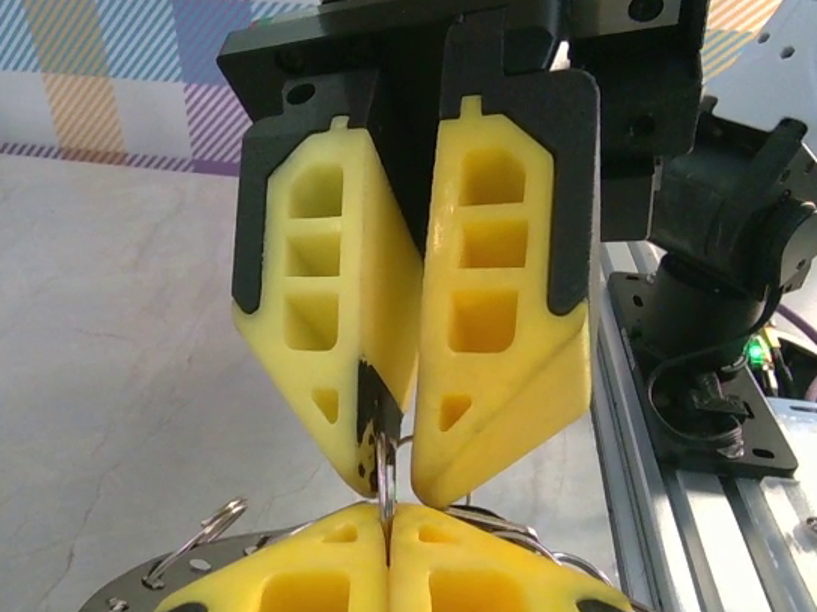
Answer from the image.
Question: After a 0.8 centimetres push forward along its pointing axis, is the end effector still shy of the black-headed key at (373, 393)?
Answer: Yes

